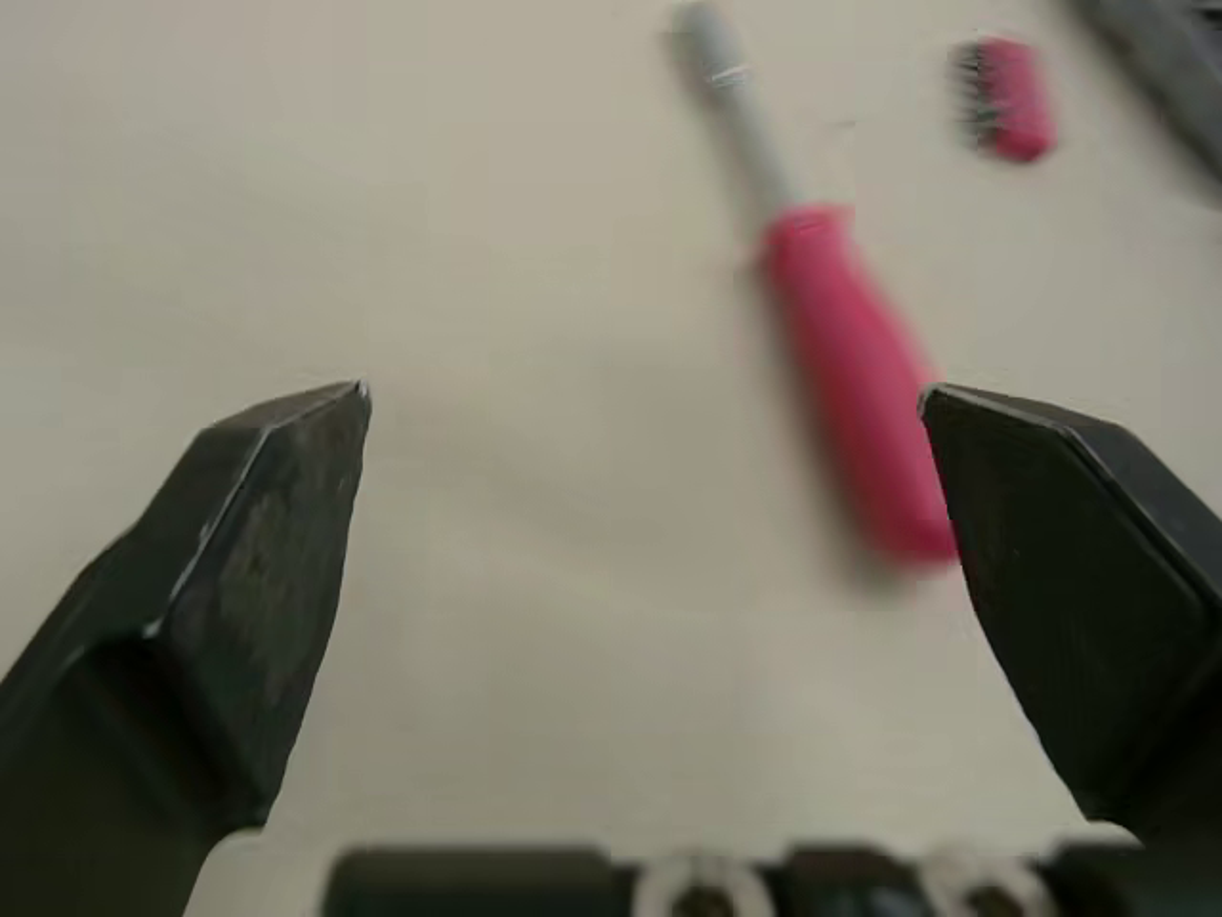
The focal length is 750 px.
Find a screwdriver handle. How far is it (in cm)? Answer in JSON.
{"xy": [856, 384], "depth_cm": 15.0}
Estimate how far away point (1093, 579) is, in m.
0.064
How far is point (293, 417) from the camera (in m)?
0.074
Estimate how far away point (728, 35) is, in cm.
22.5
